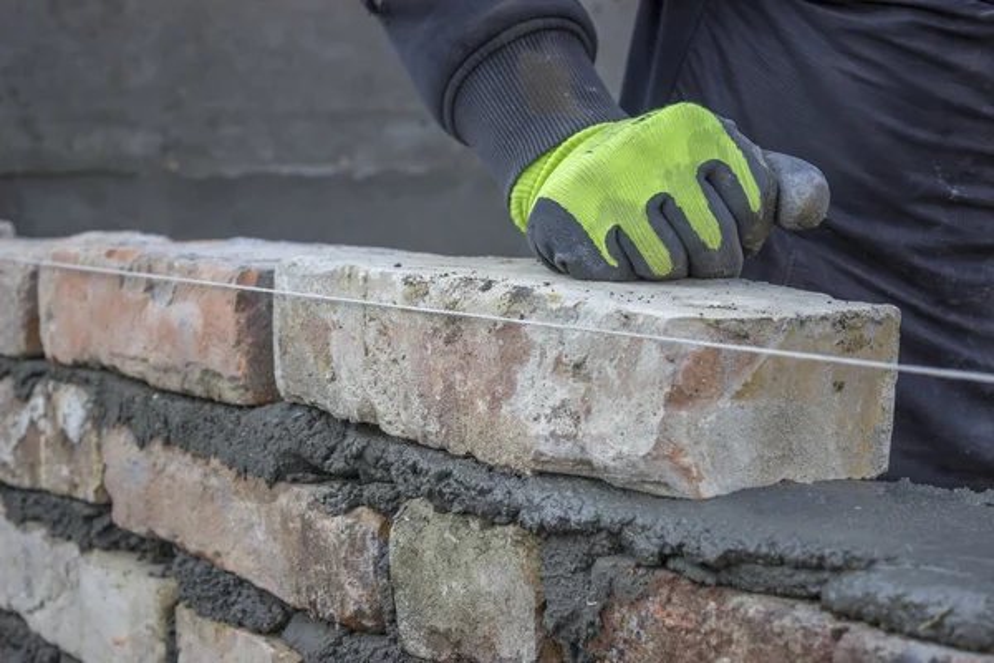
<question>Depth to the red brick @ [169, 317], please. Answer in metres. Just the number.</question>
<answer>0.983</answer>
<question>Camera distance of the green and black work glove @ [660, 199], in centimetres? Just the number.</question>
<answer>82.6</answer>
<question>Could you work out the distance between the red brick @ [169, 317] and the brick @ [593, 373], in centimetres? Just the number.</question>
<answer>30.5</answer>
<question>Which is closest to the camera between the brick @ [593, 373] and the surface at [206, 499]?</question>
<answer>brick @ [593, 373]</answer>
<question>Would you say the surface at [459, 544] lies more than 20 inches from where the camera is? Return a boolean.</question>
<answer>true</answer>
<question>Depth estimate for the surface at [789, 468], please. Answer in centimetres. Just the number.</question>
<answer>76.6</answer>
